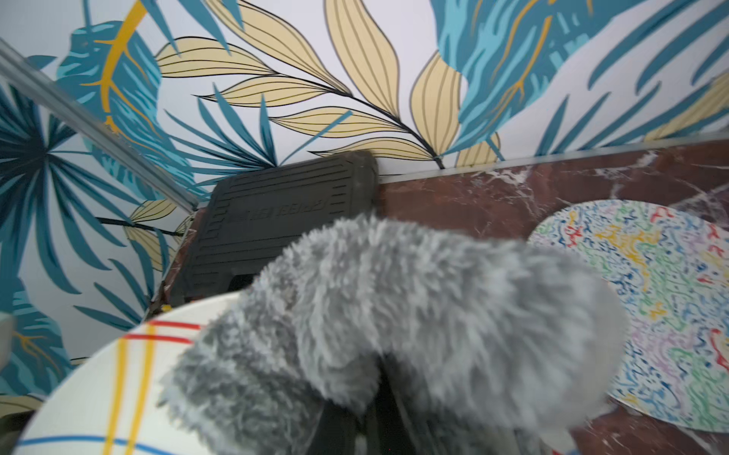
Measured from the camera, pixel x=275, y=29 is 0.363m away.
The distance from the camera to pixel x=178, y=170 is 0.623m.
Pixel x=264, y=46 lies at roughly 0.381m from the camera.
Looking at pixel x=164, y=232 and pixel x=98, y=126, the camera sits closer to pixel x=98, y=126.
Between pixel x=264, y=166 and pixel x=526, y=107, the one closer to the camera is pixel x=526, y=107.
